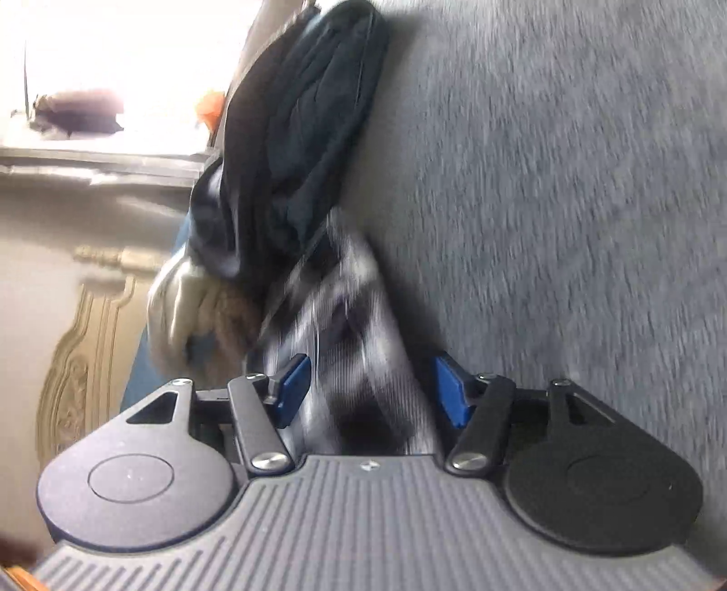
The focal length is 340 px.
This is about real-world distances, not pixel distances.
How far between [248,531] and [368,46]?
11.43 inches

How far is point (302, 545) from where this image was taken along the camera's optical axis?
0.04 meters

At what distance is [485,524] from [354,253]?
0.15 m

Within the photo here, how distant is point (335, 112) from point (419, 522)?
262 millimetres

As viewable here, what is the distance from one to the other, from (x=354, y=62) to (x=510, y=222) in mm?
197

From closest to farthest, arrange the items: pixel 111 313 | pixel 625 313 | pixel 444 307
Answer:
pixel 625 313 < pixel 444 307 < pixel 111 313

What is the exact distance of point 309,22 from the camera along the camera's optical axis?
0.764ft

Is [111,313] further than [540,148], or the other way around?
[111,313]

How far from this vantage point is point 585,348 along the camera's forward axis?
86 millimetres

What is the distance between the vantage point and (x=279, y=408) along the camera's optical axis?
0.300 ft

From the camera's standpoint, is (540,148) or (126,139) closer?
(540,148)

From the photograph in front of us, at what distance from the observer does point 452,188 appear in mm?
146

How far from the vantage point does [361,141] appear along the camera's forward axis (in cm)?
23.5

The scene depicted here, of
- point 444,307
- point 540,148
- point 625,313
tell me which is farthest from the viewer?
point 444,307

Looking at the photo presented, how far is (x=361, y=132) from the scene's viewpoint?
9.32 inches

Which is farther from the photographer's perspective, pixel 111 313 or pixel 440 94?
pixel 111 313

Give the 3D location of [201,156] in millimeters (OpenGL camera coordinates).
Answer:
(-877, 692, -1531)

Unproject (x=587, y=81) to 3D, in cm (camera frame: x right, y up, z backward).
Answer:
(7.7, 7.3, -8.4)

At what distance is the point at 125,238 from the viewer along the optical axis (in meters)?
1.45

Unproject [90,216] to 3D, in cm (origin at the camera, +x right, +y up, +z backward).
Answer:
(-154.4, 40.4, -138.6)

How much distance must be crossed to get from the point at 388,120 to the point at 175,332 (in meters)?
0.41

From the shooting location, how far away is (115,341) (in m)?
1.20

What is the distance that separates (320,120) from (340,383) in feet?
0.65
